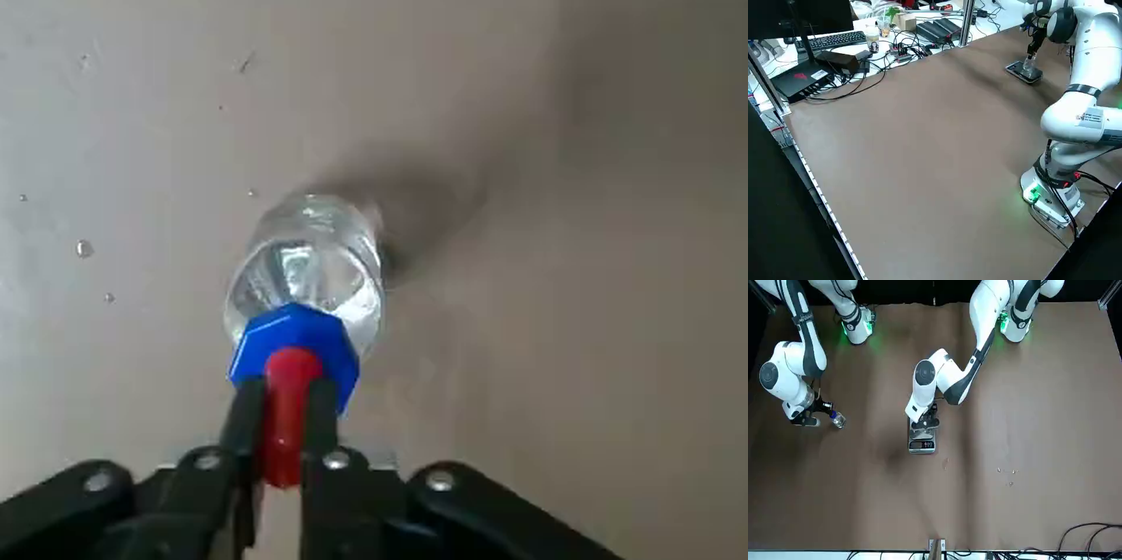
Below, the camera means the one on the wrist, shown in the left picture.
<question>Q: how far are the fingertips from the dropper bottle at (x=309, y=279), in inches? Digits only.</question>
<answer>2.3</answer>
